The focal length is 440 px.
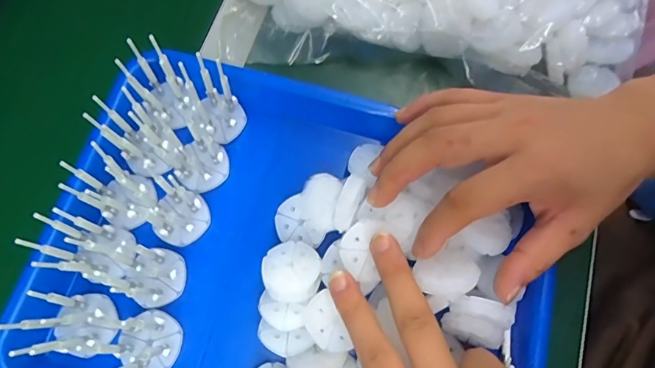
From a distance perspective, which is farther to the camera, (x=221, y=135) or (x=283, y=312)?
(x=221, y=135)

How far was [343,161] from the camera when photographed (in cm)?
34.5

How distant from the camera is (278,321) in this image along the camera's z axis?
0.28m

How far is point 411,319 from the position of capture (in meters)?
0.23

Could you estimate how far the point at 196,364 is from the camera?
297mm

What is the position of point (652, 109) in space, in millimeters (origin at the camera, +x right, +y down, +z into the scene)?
(198, -46, 267)

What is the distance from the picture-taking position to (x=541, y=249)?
25.6 centimetres

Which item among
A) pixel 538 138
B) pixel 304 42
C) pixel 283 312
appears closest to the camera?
pixel 538 138

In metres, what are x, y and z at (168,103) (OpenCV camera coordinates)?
(-0.121, -0.061, 0.333)

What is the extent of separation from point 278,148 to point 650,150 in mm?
241

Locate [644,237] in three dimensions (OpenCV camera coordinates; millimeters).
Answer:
(304, 51, 420)

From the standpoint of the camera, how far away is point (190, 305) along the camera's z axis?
1.022 feet

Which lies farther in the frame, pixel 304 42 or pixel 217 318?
pixel 304 42

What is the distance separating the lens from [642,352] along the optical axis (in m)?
0.34

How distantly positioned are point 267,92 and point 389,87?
4.12 inches

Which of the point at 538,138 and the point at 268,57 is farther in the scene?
the point at 268,57

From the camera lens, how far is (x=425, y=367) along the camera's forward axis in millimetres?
221

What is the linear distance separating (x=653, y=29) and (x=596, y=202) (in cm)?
69.8

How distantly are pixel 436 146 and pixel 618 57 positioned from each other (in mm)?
216

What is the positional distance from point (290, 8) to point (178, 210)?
0.18 meters

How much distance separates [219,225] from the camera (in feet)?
1.10

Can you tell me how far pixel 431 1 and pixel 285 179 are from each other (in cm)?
17.5

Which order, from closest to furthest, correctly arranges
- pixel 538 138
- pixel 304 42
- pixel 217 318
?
pixel 538 138 → pixel 217 318 → pixel 304 42
